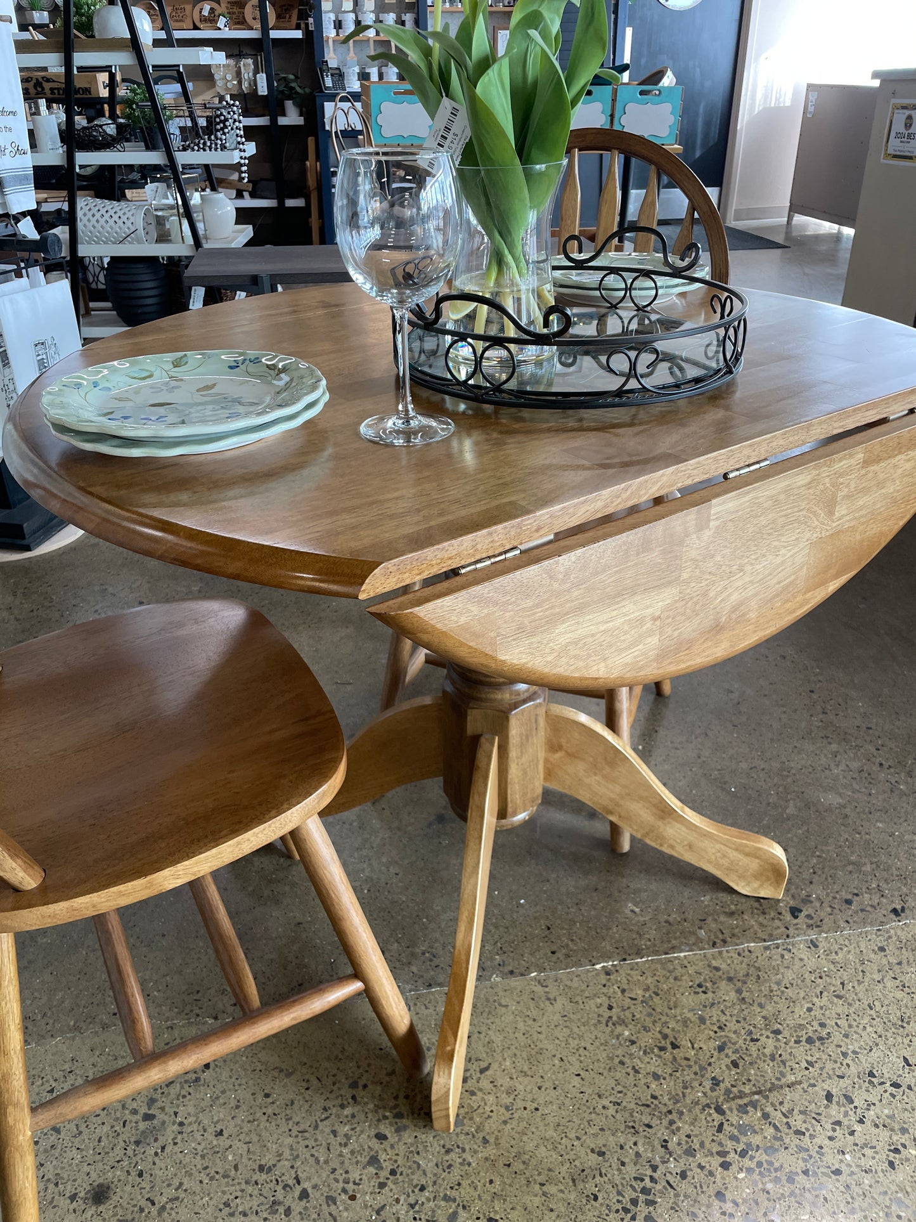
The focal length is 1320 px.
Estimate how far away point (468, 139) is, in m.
1.121
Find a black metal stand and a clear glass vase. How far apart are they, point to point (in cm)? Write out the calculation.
Black metal stand: pixel (586, 335), depth: about 124.1 cm
Clear glass vase: pixel (504, 264), depth: about 115.7 cm
Offset in the image plane: about 9.2 cm
Depth offset = 124.1 - 115.7 = 8.4 cm
Distance = sqrt(offset in the image plane^2 + depth offset^2) = sqrt(9.2^2 + 8.4^2) = 12.5 cm
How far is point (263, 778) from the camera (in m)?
1.053
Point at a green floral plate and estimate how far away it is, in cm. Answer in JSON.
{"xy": [181, 395], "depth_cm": 109.9}
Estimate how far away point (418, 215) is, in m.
0.993
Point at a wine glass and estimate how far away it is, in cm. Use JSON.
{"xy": [399, 254], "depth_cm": 99.8}
